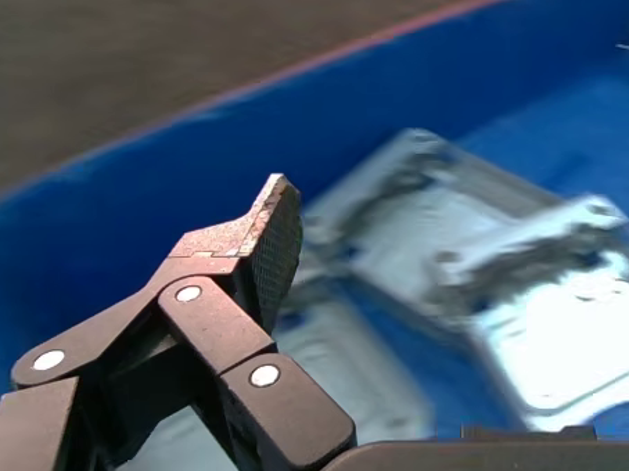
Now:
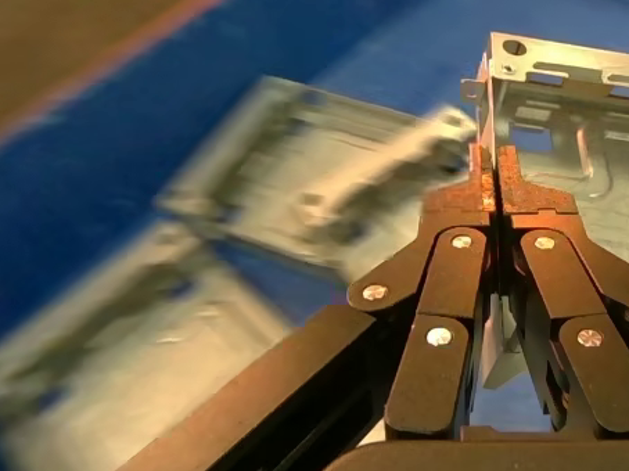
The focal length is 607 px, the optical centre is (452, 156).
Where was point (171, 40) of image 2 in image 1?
[340, 67]
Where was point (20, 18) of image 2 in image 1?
[148, 29]
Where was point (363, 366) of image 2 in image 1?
on the gripper
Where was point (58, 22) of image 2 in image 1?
[184, 40]
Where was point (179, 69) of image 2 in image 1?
[337, 97]
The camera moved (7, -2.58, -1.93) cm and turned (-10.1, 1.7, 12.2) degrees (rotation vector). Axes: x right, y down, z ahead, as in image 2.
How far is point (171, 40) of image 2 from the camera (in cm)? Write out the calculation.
In image 1: (340, 67)
Lens distortion: small
With the camera's turn undone = (340, 67) rotated by (10.1, -1.7, -12.2) degrees = (288, -17)
Parallax in x = 288 - 171 = 117 px
Pixels from centre = 288 - 452 = -164 px
Depth = (focal length · move right - pixels from centre · move ahead) / parallax = (607 · 7 - (-164) · (-1.93)) / 117 = (4249 - 316.52) / 117 = 3932.48 / 117 = 33.6 cm
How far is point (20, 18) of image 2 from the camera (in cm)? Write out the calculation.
In image 1: (148, 29)
Lens distortion: too large to triangulate
Depth by eye ≈ 57.8 cm
